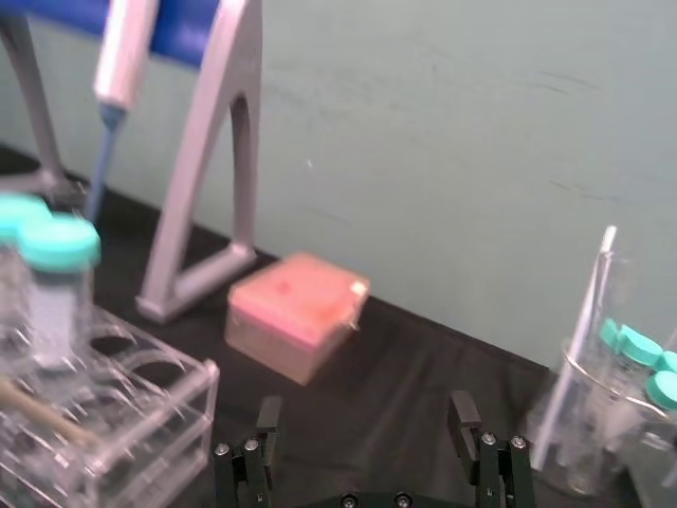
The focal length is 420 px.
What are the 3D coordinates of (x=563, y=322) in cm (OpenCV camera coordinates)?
(37.6, 10.5, 70.5)

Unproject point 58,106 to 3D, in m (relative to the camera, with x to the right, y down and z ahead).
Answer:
(-0.641, -0.349, 0.932)

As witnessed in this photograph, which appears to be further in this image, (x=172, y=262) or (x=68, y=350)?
(x=172, y=262)

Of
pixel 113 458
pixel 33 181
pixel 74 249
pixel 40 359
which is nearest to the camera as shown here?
pixel 113 458

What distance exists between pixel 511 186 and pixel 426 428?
46.6 centimetres

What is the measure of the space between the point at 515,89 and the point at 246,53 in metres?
0.446

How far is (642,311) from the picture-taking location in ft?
2.158

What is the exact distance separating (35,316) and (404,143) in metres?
0.593

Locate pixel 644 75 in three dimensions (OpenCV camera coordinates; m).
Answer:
(0.412, -0.252, 0.562)

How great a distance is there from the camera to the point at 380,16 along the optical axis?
64.8 cm

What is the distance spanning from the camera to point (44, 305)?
8.51 inches

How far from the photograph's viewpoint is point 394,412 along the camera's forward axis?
333mm

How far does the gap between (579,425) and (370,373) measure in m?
0.163

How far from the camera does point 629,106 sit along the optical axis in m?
0.578

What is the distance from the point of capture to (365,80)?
68.7 centimetres

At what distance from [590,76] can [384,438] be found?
1.888ft

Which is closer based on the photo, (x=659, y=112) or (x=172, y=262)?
(x=172, y=262)

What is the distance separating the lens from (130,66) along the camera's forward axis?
1.055 ft

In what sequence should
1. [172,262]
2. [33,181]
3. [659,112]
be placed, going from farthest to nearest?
[659,112] > [33,181] > [172,262]

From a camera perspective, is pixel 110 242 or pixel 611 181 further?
pixel 611 181

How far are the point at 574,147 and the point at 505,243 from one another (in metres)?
0.178

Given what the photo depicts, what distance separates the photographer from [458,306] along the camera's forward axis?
0.759 meters

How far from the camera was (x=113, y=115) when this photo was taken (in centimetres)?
32.9
